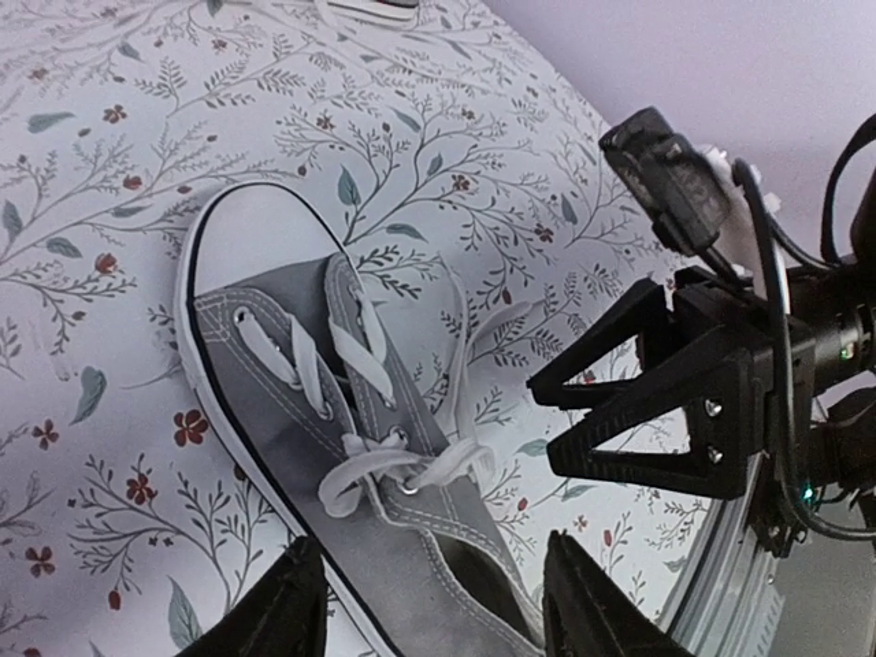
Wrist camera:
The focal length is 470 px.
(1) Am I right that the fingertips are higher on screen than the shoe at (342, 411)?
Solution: No.
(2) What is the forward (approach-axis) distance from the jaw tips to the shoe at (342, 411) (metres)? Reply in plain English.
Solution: Along the gripper's pointing direction, the shoe at (342, 411) lies ahead of the fingertips by 0.072 metres.
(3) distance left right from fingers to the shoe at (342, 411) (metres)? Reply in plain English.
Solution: The arm's lateral step to align the jaws with the shoe at (342, 411) is 0.033 metres to the left.
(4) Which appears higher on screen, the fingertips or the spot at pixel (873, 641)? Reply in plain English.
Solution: The fingertips are higher in the picture.
